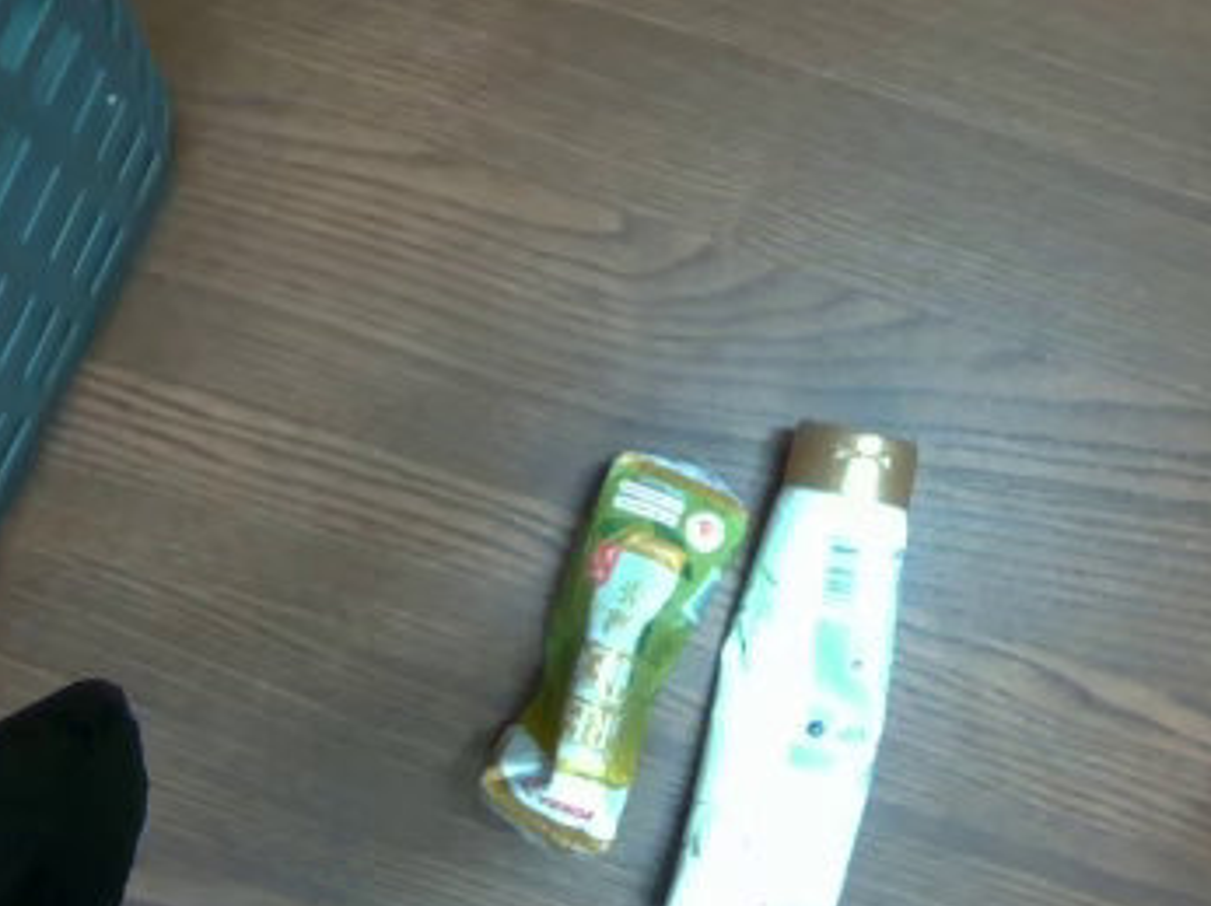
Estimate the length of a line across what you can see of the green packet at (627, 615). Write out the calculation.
Real size: about 13.4 cm
Opposite edges: (532, 834), (692, 469)
Apparent size = sqrt((692 - 532)^2 + (834 - 469)^2) = 399 px
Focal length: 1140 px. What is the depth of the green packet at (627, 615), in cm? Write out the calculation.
Depth = focal length * real size / apparent size = 1140 * 13.4 / 399 = 38.3 cm
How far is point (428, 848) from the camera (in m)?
0.413
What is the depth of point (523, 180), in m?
0.471
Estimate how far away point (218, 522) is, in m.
0.429
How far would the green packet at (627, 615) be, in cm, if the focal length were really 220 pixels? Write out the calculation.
Depth = focal length * real size / apparent size = 220 * 13.4 / 399 = 7.4 cm
